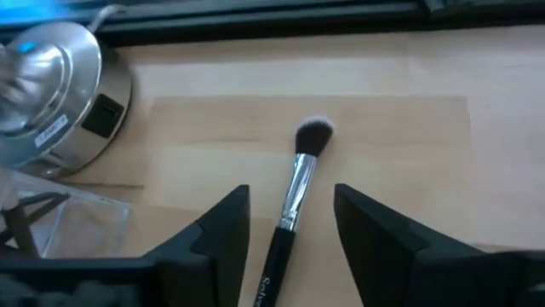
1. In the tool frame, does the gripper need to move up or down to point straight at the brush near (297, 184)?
Down.
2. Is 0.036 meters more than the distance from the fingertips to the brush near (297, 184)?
Nope.
